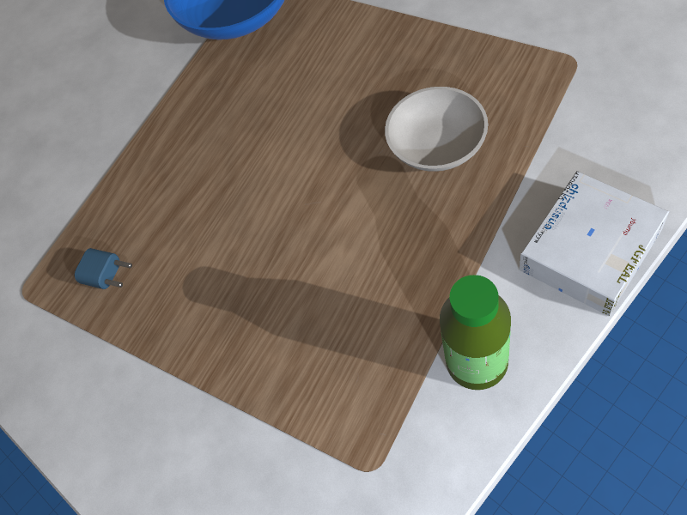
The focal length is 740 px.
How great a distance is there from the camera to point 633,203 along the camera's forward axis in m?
0.56

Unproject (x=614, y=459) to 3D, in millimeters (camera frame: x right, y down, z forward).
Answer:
(415, 310, 1128)

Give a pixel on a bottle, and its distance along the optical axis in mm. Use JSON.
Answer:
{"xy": [476, 333], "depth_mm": 466}

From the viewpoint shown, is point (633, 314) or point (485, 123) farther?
point (633, 314)

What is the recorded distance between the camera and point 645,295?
4.076ft

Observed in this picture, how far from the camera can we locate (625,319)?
1.23 metres

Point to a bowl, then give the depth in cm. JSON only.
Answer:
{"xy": [436, 128], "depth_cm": 65.5}

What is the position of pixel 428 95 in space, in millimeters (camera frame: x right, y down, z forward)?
(75, -144, 656)

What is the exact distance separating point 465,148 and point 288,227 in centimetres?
16.8

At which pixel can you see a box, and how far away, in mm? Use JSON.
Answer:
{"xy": [592, 242], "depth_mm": 551}

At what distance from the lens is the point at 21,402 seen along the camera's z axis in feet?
1.98

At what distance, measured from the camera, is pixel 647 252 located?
569mm

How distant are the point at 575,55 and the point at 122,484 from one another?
53.4 centimetres

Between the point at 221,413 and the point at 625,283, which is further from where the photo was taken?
the point at 221,413

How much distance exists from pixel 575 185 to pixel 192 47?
1.379 feet

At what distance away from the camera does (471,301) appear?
455mm

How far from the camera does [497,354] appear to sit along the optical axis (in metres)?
0.49

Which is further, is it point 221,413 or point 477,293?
point 221,413

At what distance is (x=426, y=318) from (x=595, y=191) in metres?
0.16

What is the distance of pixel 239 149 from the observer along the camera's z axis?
2.258ft

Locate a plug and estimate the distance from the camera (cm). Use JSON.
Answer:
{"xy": [99, 269], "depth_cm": 62.8}
